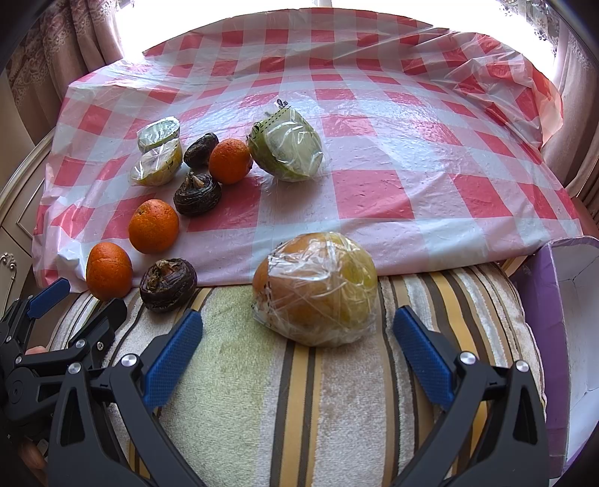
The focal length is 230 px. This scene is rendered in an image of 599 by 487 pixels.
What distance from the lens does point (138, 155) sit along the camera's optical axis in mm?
253

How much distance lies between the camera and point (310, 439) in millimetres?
64

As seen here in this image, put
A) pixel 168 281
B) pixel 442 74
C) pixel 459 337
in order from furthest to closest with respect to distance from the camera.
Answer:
1. pixel 442 74
2. pixel 168 281
3. pixel 459 337

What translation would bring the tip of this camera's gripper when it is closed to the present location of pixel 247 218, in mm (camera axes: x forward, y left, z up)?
(33, 38, 57)

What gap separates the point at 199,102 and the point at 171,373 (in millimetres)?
435

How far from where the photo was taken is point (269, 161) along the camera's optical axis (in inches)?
5.77

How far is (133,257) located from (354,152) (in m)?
0.213

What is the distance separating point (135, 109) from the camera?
0.988ft

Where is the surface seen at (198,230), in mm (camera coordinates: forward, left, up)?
(161, 74, 12)

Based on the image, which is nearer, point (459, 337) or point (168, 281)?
point (459, 337)

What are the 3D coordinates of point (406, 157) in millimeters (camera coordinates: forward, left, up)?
(190, -102, 85)

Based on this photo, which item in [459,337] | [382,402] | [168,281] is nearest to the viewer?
[382,402]

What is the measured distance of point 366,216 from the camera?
0.502 ft

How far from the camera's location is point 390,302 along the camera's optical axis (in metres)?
0.115

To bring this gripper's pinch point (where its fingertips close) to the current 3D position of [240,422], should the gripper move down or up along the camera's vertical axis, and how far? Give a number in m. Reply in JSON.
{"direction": "down", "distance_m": 0.033}

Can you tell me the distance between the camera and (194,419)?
7.0 centimetres

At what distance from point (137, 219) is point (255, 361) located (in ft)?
0.404

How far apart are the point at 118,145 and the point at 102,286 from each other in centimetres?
31.9

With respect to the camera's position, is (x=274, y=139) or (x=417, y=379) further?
(x=274, y=139)

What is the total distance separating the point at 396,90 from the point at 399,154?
0.217 meters

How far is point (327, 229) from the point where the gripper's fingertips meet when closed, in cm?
5.5

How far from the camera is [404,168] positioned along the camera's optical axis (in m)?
0.180

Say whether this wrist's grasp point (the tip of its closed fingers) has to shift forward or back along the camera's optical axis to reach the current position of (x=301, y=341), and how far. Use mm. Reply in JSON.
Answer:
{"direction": "back", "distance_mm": 35}

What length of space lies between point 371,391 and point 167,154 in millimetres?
231

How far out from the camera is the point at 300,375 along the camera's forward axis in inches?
3.31

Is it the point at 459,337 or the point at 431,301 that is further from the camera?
the point at 431,301

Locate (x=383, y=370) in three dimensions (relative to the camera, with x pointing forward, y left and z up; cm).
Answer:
(8.2, -3.5, -5.1)
